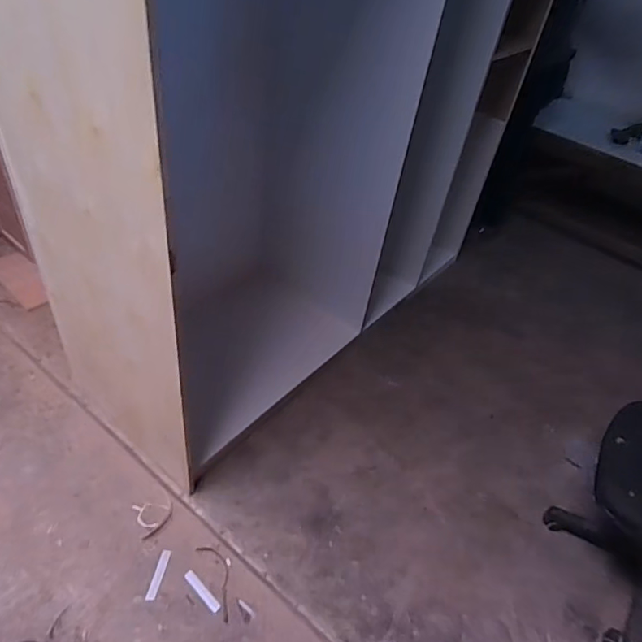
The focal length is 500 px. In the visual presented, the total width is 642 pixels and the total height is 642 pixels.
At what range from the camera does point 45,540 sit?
1.45m

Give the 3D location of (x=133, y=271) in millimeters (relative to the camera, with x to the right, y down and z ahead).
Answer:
(-390, -104, 1030)

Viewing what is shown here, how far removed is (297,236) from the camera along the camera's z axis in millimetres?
1707

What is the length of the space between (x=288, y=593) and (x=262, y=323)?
32.34 inches

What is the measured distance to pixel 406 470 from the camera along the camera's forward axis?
169.0cm

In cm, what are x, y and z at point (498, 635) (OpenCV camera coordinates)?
(47.1, 83.4, 131.5)

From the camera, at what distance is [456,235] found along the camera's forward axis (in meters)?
2.37

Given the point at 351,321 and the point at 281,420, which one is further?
the point at 351,321

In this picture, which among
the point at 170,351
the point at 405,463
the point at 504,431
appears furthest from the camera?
the point at 504,431

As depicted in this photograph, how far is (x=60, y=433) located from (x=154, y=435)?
1.484ft

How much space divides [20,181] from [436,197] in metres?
1.43

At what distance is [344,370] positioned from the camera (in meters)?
1.86

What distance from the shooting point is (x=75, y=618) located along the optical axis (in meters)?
1.31

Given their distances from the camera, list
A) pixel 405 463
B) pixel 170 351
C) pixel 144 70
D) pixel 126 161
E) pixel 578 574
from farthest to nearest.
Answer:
pixel 405 463
pixel 578 574
pixel 170 351
pixel 126 161
pixel 144 70

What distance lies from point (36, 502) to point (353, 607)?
1012 mm

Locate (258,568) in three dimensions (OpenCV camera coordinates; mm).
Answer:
(-176, 692, 1385)

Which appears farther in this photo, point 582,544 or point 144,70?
point 582,544

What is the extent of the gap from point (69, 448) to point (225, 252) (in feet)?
2.74

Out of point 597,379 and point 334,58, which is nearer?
point 334,58

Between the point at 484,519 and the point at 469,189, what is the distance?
1.36 m

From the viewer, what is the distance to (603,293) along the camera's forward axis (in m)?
2.13

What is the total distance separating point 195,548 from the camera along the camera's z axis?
1439 mm

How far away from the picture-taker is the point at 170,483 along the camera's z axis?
1.55m
